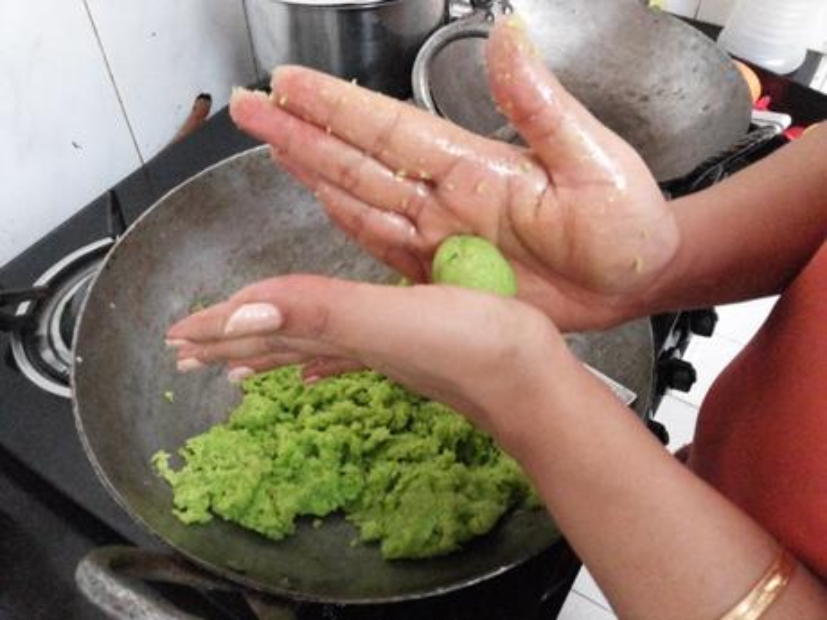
Depth estimate for the burner ring located at column 54, row 317, please.

Approx. 546 mm.

What is the maximum extent of the green dough ball located at column 473, row 266?

Approx. 36 mm.

How far apart are the green coconut mixture located at column 358, row 451 and the green dough ball located at column 473, row 266 in real space, point to point?

Approx. 134 mm.

Could you figure out which of the black iron wok located at column 142, row 369 and the green dough ball located at column 473, row 266 is farther away?

The black iron wok.

